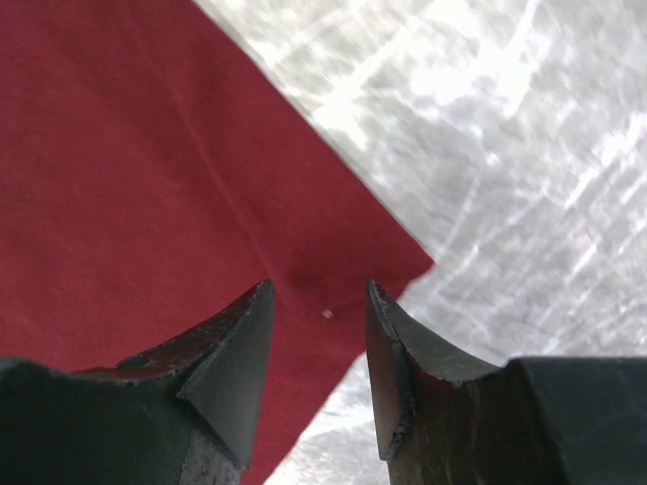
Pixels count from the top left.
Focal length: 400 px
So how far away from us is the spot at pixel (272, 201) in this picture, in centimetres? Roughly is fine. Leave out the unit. 16
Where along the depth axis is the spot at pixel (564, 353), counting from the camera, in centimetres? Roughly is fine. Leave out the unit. 22
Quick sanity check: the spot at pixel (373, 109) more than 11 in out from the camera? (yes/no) no
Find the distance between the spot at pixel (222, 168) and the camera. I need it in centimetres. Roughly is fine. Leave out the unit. 15
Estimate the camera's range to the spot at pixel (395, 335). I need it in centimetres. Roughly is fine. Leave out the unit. 9
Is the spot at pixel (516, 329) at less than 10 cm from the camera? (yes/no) no
